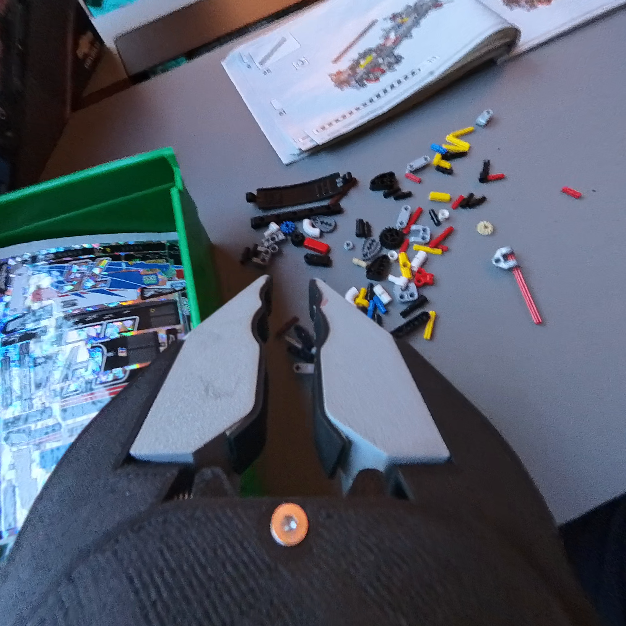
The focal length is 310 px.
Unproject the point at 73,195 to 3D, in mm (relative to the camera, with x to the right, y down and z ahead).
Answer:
(-175, -85, 210)

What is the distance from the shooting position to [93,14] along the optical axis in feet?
3.898

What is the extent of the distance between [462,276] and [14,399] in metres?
0.347

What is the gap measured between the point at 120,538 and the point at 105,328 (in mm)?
209

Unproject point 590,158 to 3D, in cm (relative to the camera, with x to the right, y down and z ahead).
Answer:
(24.9, -14.1, 29.7)

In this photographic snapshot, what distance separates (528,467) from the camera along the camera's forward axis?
22.4 centimetres

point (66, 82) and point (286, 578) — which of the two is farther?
point (66, 82)

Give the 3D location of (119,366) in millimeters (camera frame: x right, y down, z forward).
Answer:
(-137, 37, 207)

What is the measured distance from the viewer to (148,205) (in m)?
0.236

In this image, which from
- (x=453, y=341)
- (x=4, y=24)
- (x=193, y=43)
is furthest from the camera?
(x=193, y=43)

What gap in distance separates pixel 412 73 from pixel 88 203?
0.328 meters

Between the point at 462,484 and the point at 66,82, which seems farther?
the point at 66,82

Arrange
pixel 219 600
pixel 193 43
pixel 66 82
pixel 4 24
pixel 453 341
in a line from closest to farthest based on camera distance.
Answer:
pixel 219 600 < pixel 453 341 < pixel 4 24 < pixel 66 82 < pixel 193 43

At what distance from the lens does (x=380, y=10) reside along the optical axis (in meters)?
0.362

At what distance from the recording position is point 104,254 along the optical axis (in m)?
0.235

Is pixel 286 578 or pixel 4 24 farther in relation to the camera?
pixel 4 24

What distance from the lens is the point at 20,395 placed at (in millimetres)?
195

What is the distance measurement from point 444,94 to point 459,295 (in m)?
0.227

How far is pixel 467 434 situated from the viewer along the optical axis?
71 millimetres

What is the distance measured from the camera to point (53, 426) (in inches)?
7.53

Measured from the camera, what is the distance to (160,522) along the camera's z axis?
0.160 feet

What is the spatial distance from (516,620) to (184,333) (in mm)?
226

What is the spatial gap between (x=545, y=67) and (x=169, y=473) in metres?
0.477
